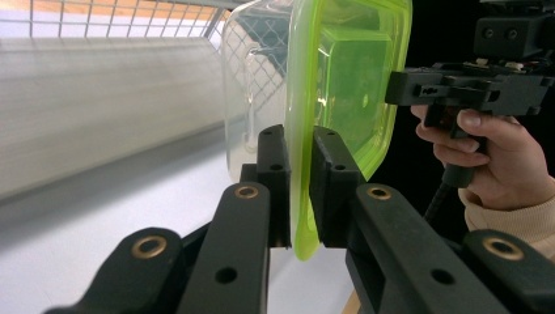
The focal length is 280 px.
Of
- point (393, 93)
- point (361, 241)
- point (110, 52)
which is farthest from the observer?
point (110, 52)

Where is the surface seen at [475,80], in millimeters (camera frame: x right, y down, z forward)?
(144, -55, 202)

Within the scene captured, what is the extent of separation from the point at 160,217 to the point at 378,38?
0.824ft

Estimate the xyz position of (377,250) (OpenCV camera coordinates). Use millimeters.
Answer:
(22, 21, 62)

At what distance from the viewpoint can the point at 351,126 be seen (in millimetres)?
206

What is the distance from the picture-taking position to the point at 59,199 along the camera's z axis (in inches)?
9.39

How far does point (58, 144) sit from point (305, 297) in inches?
12.05

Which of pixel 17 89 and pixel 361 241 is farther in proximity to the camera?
pixel 17 89

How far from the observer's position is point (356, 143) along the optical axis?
0.214m

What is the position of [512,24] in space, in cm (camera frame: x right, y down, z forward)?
(18.2, -10.2, 21.7)

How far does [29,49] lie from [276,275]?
1.150ft

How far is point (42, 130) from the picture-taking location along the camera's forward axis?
248mm

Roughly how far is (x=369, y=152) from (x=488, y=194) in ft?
0.516

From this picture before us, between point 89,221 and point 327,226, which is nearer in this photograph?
point 327,226

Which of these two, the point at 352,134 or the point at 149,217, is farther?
the point at 149,217

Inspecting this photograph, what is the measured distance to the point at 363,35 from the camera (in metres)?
0.183

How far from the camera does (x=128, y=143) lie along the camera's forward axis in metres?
0.296

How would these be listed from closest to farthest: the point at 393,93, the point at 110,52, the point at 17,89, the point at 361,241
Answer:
the point at 361,241 < the point at 393,93 < the point at 17,89 < the point at 110,52

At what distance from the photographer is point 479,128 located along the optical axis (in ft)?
0.701

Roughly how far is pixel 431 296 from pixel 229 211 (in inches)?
1.72

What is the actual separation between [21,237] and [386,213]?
10.48 inches

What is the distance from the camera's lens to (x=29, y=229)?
0.217m

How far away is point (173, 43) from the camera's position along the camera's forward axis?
41.7cm
